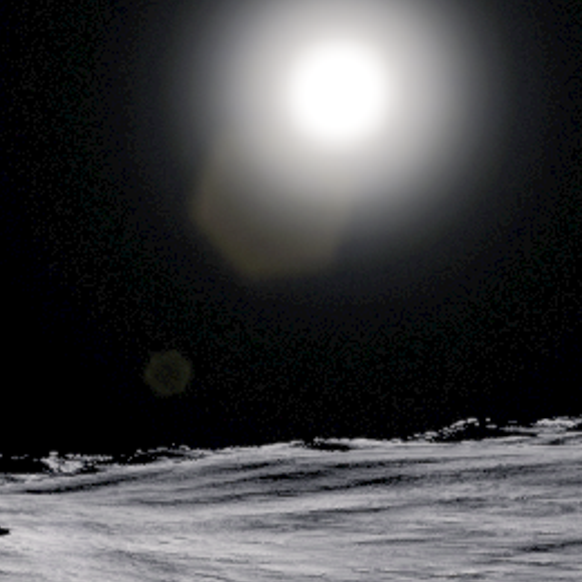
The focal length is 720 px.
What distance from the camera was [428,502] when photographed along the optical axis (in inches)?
2270

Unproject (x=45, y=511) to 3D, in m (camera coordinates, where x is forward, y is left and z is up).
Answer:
(61.67, 22.61, -20.65)

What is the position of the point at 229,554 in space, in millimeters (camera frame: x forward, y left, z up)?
(33697, 2864, -13029)

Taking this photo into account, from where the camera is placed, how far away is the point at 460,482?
69.5m

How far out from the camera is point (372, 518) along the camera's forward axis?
50466 millimetres

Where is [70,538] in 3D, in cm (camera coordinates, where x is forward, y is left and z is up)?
(3774, 1241, -1421)

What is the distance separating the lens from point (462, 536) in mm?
39782

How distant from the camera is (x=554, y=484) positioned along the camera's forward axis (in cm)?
6252

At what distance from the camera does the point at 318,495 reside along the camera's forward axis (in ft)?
227

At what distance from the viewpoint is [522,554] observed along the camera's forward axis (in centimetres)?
3317

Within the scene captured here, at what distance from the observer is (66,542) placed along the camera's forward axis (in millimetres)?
34979

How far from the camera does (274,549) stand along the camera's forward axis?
119 ft
